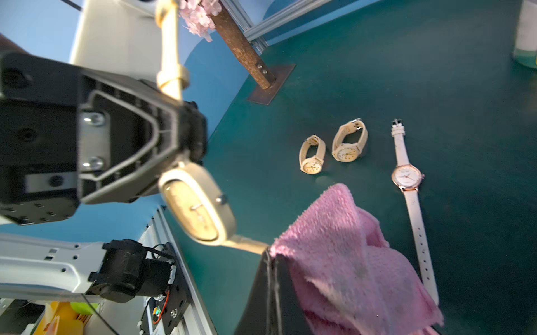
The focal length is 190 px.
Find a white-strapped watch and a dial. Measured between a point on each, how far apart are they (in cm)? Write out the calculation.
White-strapped watch: pixel (345, 152), depth ~ 28.5 cm
Dial: pixel (407, 176), depth ~ 23.2 cm
Gap across the image ~ 6.2 cm
Depth gap = 28.5 - 23.2 = 5.3 cm
Straight-line distance = sqrt(gap across the image**2 + depth gap**2) = sqrt(6.2**2 + 5.3**2) = 8.2 cm
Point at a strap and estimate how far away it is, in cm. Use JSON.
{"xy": [411, 194], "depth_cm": 22.3}
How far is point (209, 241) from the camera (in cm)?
7.4
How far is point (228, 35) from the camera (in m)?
0.47
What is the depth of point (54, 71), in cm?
9.4
